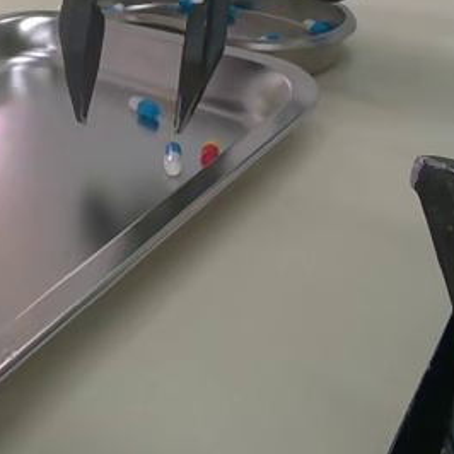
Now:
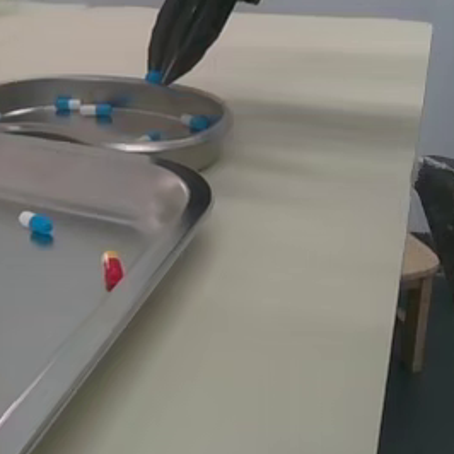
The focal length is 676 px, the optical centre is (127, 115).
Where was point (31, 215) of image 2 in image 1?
[140, 100]
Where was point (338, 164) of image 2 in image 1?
out of view
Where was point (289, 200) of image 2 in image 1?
[402, 112]
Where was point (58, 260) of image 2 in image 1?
[160, 143]
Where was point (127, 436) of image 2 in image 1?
[200, 299]
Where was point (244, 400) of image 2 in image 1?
[318, 286]
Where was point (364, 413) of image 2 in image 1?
[436, 315]
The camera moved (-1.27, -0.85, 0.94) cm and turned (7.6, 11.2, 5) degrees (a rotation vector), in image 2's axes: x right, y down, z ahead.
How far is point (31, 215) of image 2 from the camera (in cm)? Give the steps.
In image 1: (140, 100)
Lens distortion: small
With the camera's turn undone = (140, 100) rotated by (-7.6, -11.2, -5) degrees = (9, 195)
Parallax in x = 9 - 31 = -22 px
Pixels from centre = 9 - 127 = -118 px
Depth = (focal length · move right - pixels from centre · move ahead) / parallax = (676 · (-1.27) - (-118) · 0.94) / (-22) = (-858.52 - (-110.92)) / (-22) = -747.6 / (-22) = 34.0 cm
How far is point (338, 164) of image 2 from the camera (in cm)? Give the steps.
In image 1: out of view, so can't triangulate
Depth ≈ 40.4 cm
